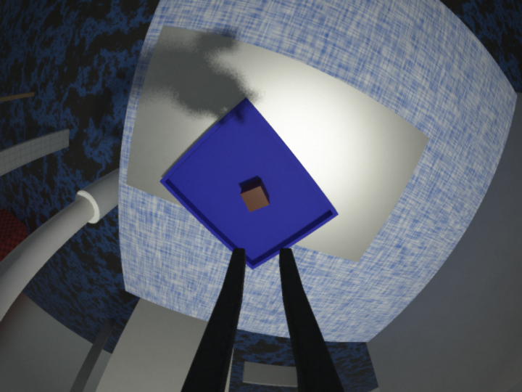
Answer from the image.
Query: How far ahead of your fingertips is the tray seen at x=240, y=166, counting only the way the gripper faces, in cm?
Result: 27.1 centimetres ahead.
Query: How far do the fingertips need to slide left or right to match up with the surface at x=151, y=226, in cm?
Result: My estimate is 25.0 centimetres left.
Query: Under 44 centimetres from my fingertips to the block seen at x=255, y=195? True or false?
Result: true
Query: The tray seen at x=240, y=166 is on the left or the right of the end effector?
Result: I'm going with left.
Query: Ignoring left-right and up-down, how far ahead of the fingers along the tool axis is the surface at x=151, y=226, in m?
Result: The surface at x=151, y=226: 0.285 metres.
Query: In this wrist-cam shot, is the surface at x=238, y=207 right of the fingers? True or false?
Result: false
